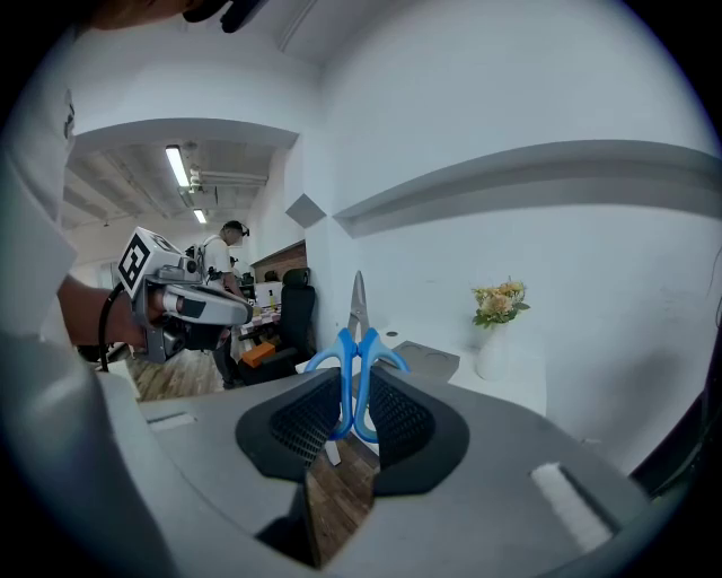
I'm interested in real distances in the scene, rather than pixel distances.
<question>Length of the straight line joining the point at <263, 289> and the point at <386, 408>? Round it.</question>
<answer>around 192 centimeters</answer>
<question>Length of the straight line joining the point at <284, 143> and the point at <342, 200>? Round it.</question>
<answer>around 76 centimeters</answer>
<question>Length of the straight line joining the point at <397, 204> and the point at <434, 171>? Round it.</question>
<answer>around 34 centimeters</answer>
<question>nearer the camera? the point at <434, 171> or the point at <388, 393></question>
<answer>the point at <388, 393></answer>
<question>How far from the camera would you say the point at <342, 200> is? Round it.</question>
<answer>around 97 centimeters</answer>
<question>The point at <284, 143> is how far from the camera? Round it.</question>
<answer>around 104 centimeters</answer>
